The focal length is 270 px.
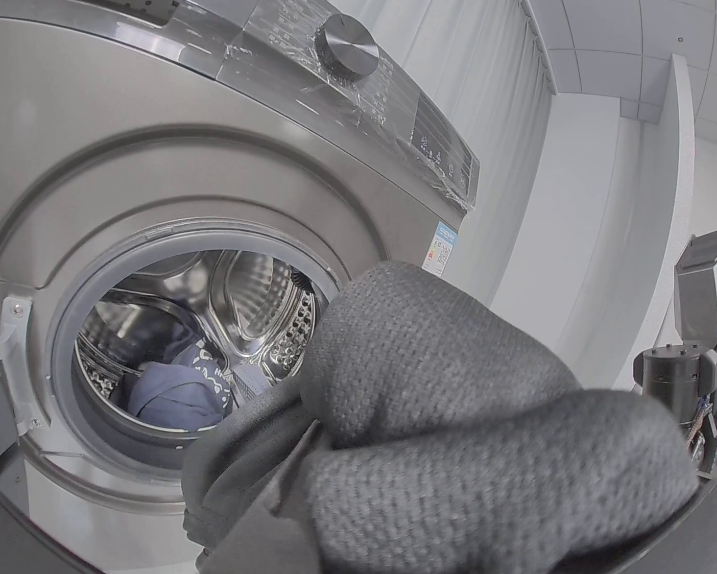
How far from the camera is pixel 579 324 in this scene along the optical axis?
1.888 meters

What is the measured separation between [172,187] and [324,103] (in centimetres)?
13.6

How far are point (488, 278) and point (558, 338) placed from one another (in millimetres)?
834

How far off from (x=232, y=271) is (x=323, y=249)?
0.307 metres

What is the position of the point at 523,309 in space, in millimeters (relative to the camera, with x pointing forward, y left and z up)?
(2125, -1459, -208)

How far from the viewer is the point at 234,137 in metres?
0.166

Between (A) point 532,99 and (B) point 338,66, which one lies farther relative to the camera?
(A) point 532,99

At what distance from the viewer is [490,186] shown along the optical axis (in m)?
1.552

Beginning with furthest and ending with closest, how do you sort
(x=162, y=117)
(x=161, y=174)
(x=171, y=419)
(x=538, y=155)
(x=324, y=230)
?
1. (x=538, y=155)
2. (x=171, y=419)
3. (x=324, y=230)
4. (x=161, y=174)
5. (x=162, y=117)

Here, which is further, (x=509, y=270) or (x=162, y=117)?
(x=509, y=270)

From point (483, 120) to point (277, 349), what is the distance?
5.210 ft

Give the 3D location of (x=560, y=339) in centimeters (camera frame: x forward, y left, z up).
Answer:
(197.5, -177.6, -47.0)

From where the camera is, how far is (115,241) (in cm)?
14.1

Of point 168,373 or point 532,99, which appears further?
point 532,99

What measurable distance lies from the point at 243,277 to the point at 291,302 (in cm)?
13.4

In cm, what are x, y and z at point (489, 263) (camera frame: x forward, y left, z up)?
(195.1, -102.8, 18.2)

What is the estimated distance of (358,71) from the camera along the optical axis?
0.176 m

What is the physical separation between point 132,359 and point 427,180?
0.653 meters

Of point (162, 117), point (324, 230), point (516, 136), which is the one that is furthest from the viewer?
point (516, 136)

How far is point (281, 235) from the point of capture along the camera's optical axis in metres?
0.221

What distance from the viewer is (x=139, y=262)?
0.154m

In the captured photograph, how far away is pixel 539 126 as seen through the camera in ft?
6.163

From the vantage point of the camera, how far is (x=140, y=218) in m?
0.149
